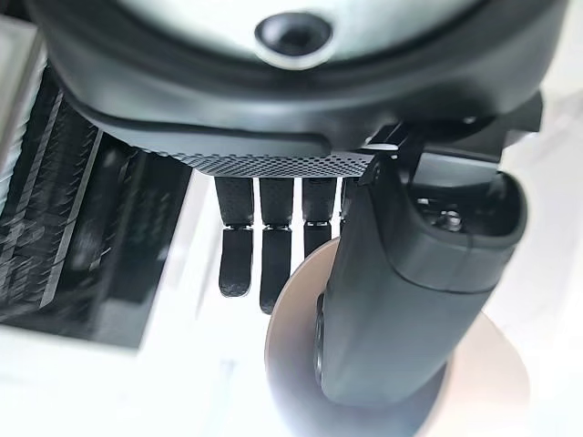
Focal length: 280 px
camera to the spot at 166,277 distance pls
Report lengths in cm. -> 56.7 centimeters
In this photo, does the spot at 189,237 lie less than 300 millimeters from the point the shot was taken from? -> No
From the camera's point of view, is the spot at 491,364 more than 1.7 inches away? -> Yes
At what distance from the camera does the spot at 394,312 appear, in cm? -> 6.3 centimeters
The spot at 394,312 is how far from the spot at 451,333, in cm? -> 1.6 centimeters
